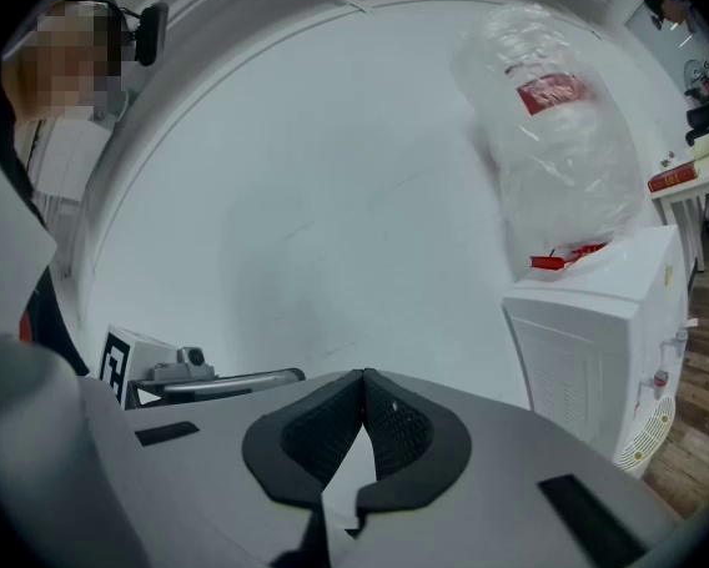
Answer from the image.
Relative to the camera, the spot at pixel (331, 166) sits at a depth of 40.5 centimetres.
The spot at pixel (360, 455) appears at a camera distance of 41.5 centimetres.
From the spot at pixel (514, 246) to the spot at pixel (502, 237) it is 3.4 centimetres.
The depth of the spot at pixel (300, 265) is 42.6 centimetres.
Measured in 3D, the distance from the spot at pixel (271, 131) to the spot at pixel (331, 166) is 24.4 centimetres.
The front-to-back separation from the spot at pixel (514, 246) back to the spot at pixel (235, 290) is 14.2 centimetres.
